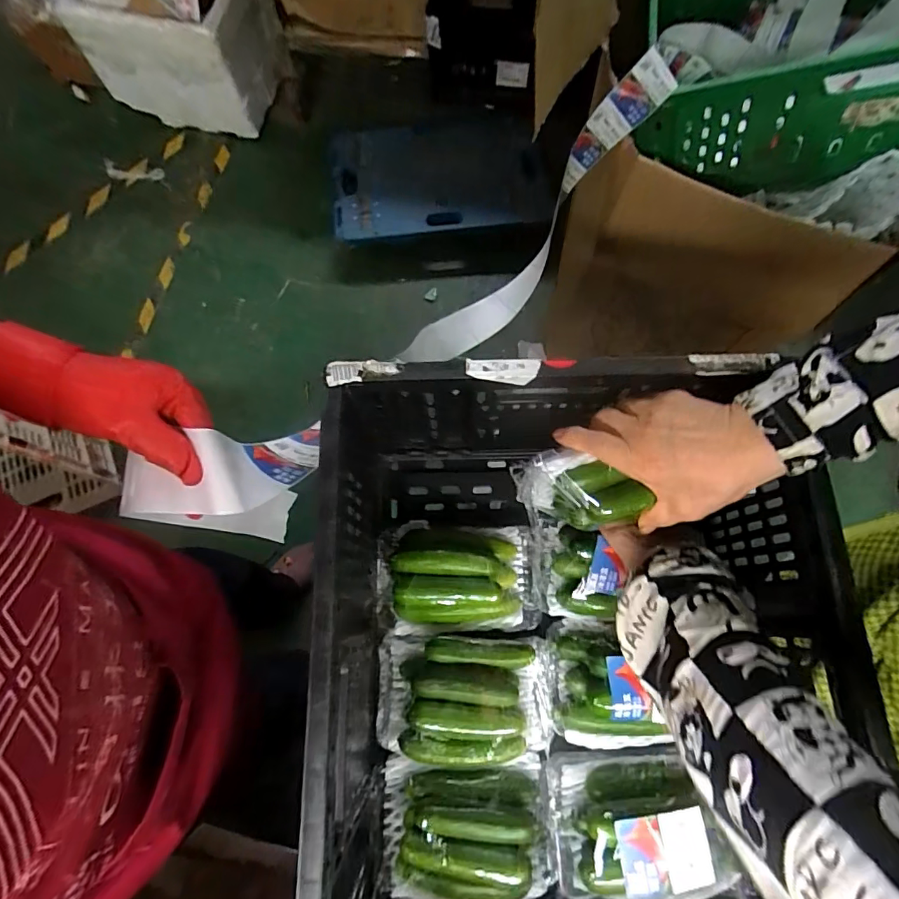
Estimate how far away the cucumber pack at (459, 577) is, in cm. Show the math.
Edges: (376, 577), (534, 577)
Actual span ≈ 16.8 cm
Apparent span = 534 - 376 = 158 px
Focal length ≈ 490 px
Depth = focal length × actual span / apparent span = 490 × 16.8 / 158 = 52.1 cm
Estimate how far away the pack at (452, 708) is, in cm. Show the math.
Edges: (377, 701), (548, 701)
Actual span ≈ 16.8 cm
Apparent span = 548 - 377 = 171 px
Depth = focal length × actual span / apparent span = 490 × 16.8 / 171 = 48.1 cm
